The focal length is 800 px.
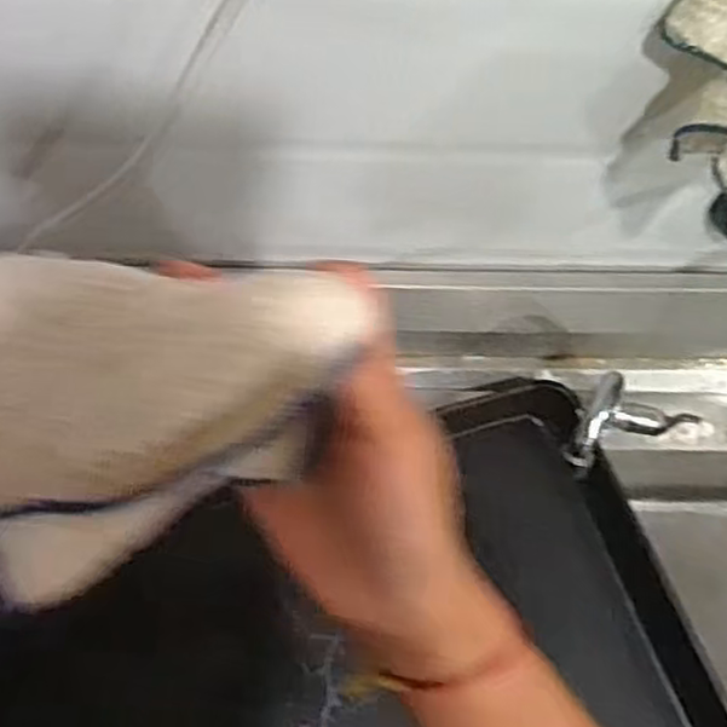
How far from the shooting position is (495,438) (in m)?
0.77

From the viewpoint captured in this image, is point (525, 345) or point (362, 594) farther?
point (525, 345)

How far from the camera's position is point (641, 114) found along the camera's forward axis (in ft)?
1.70

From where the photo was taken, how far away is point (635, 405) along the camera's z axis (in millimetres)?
749

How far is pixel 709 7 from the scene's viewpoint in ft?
1.31

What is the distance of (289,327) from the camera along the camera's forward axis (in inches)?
10.44

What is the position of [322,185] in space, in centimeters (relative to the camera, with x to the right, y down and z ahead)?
(-3.1, -13.3, 57.8)

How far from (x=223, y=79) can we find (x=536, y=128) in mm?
215

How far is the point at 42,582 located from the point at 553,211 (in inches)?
19.76

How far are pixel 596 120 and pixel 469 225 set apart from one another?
0.539 ft

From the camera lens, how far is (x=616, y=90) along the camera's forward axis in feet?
1.62

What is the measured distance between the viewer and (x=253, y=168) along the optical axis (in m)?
0.54

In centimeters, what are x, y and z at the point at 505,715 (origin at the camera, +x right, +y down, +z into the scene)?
(4.8, 12.2, 31.3)

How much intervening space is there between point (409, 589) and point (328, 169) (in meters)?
0.35

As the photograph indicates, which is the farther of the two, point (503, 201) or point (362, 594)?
point (503, 201)

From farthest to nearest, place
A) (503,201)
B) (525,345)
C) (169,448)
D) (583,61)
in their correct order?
(525,345)
(503,201)
(583,61)
(169,448)

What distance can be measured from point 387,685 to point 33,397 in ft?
0.55

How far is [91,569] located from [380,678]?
0.12 m

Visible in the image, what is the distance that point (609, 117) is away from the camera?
521mm

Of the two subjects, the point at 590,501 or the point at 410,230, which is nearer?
the point at 410,230

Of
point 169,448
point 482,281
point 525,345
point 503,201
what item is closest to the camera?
point 169,448

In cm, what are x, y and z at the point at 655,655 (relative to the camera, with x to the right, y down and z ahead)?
(22.9, 22.8, 72.3)

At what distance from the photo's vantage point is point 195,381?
265 millimetres
